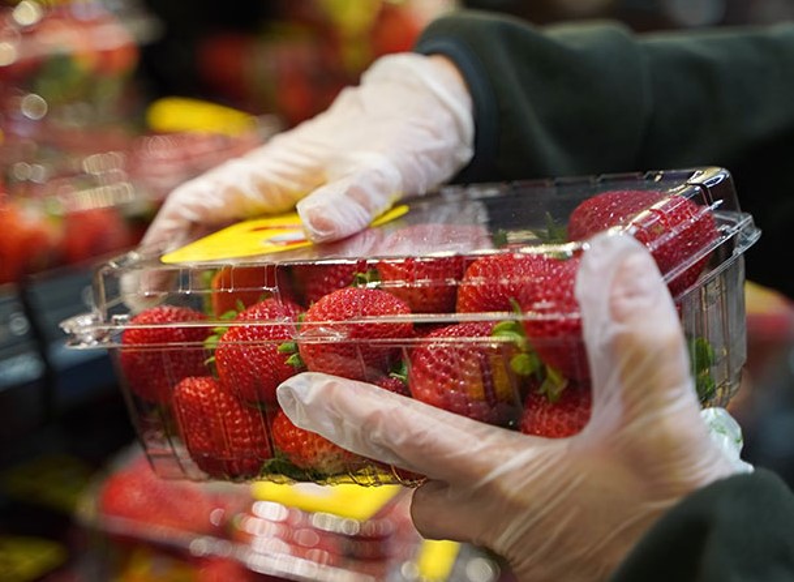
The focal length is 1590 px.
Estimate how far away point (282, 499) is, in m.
0.621
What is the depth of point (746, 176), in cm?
59.1
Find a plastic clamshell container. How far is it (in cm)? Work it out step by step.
Position in the image: (417, 319)
Endpoints: (73, 345), (756, 235)
Apparent size = √((756 - 73)² + (345 - 235)²) = 692 px
Real size ≈ 18.6 cm
Depth = focal length × real size / apparent size = 1590 × 18.6 / 692 = 42.7 cm
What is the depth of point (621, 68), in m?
0.546
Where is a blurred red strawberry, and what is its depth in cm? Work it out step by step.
Position in the image: (653, 229)
Endpoints: (580, 204), (709, 248)
Apparent size = √((709 - 580)² + (248 - 204)²) = 136 px
Real size ≈ 3.6 cm
Depth = focal length × real size / apparent size = 1590 × 3.6 / 136 = 42.1 cm
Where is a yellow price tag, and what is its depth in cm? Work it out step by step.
Position in the image: (257, 239)
Endpoints: (163, 257), (406, 210)
Apparent size = √((406 - 163)² + (257 - 210)²) = 248 px
Real size ≈ 7.2 cm
Depth = focal length × real size / apparent size = 1590 × 7.2 / 248 = 46.2 cm
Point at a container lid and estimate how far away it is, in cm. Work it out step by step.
Position in the image: (433, 235)
Endpoints: (63, 324), (746, 214)
Apparent size = √((746 - 63)² + (324 - 214)²) = 692 px
Real size ≈ 19.2 cm
Depth = focal length × real size / apparent size = 1590 × 19.2 / 692 = 44.1 cm
